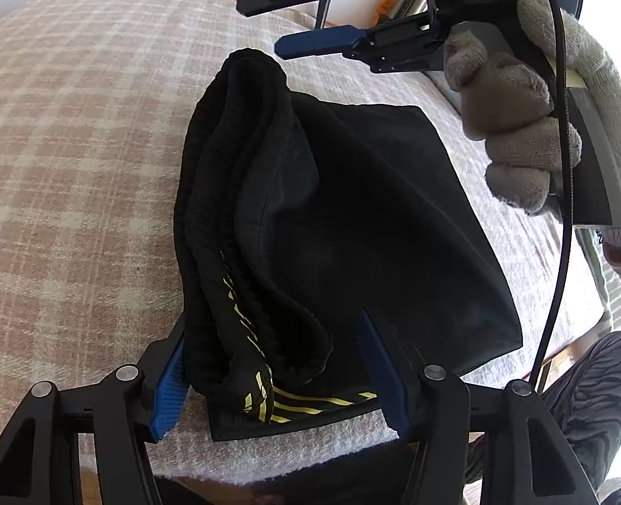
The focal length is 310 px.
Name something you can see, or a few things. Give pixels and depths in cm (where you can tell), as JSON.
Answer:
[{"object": "grey knitted glove", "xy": [549, 122]}, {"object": "pink-and-cream checked blanket", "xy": [34, 177], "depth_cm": 12.2}]

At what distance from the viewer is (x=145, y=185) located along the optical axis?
153 millimetres

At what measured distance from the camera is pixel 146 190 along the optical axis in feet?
0.499

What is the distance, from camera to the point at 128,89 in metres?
0.184

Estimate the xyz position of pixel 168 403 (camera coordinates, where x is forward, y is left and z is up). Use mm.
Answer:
(74, 39, -44)

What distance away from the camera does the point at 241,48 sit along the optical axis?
27.7 centimetres

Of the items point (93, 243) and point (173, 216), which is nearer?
point (93, 243)

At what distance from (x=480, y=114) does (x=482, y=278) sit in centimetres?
12.5

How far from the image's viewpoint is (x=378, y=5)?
47.0 cm

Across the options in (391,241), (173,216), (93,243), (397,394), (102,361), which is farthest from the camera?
(391,241)

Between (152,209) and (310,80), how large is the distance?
230 mm

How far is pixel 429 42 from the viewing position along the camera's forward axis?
14.7 centimetres

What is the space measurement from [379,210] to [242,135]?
0.097 meters

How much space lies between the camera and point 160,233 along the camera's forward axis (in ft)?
0.472

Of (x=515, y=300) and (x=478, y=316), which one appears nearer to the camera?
(x=478, y=316)

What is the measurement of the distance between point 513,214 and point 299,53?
364mm

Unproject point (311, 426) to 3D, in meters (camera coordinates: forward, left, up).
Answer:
(0.122, -0.002, -0.077)

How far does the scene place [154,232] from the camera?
0.469ft
